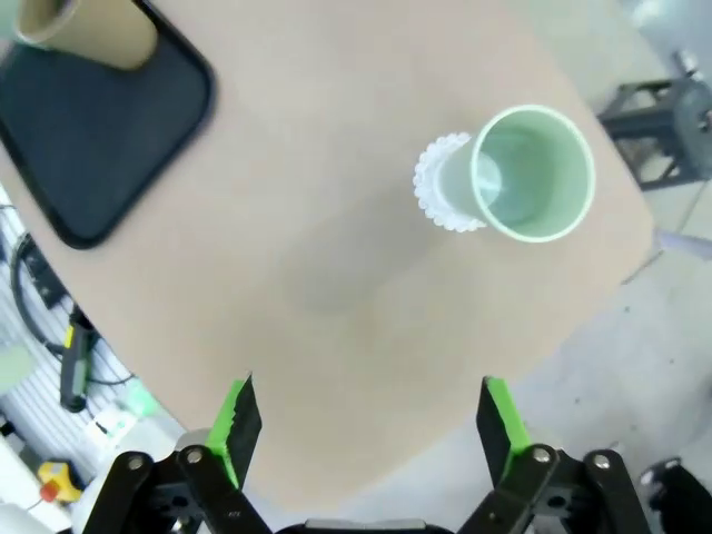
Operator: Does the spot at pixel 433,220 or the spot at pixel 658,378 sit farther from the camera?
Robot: The spot at pixel 658,378.
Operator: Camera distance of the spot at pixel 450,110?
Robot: 36.9 centimetres.
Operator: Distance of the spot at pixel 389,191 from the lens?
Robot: 38.6 centimetres.
